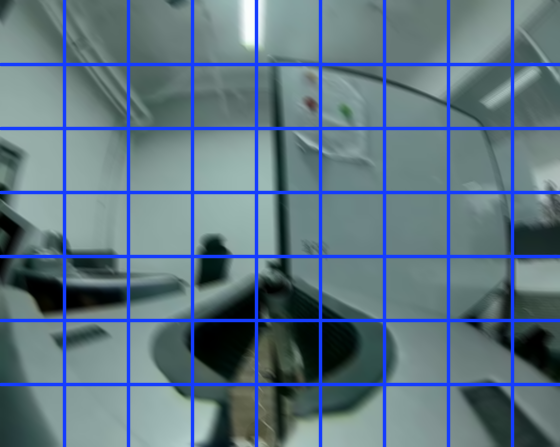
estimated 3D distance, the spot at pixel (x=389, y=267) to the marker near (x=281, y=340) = 39.2 centimeters.
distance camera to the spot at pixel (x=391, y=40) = 139.5 centimeters.
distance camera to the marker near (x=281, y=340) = 12.4 centimeters.
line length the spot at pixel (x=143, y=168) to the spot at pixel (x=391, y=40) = 373.2 centimeters.
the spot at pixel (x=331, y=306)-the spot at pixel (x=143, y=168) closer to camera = The spot at pixel (x=331, y=306).
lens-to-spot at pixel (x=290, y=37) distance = 151.0 centimeters.
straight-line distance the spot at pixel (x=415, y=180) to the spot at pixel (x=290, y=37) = 238.6 centimeters.
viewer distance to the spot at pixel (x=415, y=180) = 44.9 centimeters.
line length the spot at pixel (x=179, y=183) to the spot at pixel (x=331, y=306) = 239.9 centimeters.
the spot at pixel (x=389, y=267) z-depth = 41.1 centimeters.
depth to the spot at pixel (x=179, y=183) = 204.5 centimeters.
